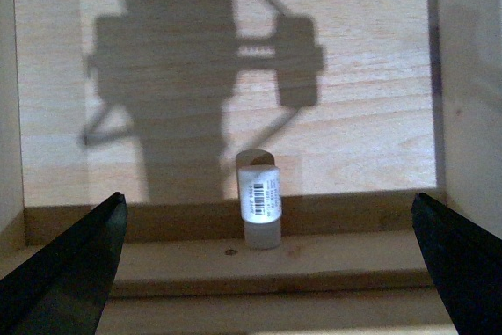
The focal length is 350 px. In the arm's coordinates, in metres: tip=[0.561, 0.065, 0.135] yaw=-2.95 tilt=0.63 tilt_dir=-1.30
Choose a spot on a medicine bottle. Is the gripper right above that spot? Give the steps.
Medicine bottle: pixel (260, 207)
Spot straight below the gripper: (260, 182)
Offset right in the picture ≈ 0.000 m
Offset up in the picture ≈ -0.018 m
Picture right, in the arm's axes = (cos(yaw), sin(yaw)) = (cos(-2.95), sin(-2.95)) = (-0.982, -0.190)
Picture up, in the arm's axes = (-sin(yaw), cos(yaw)) = (0.190, -0.982)
Move = offset right × picture right + offset up × picture up = 0.000 × (-0.982, -0.190) + (-0.018) × (0.190, -0.982) = (-0.003, 0.018) m
Target = tip + move = (0.561, 0.065) + (-0.003, 0.018) = (0.558, 0.083) m
Length of the move = √((-0.003)² + 0.018²) = 0.018 m
Lined up (within 0.02 m)? 0.018 < 0.02, so yes
